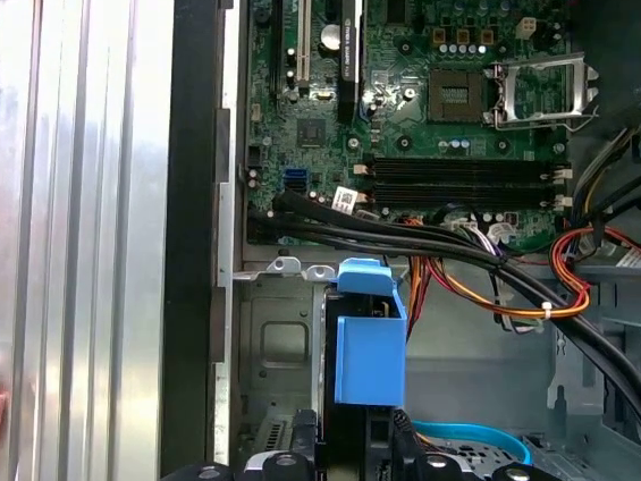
The range from the camera to the point at (519, 314) is 25.4 cm.
Looking through the camera, the disk seen at (355, 456) is about 13.0 cm away.
Going straight from the disk seen at (355, 456) to the point at (548, 329) covers 23.3 cm.
The point at (548, 329) has a depth from the camera of 30.9 cm.
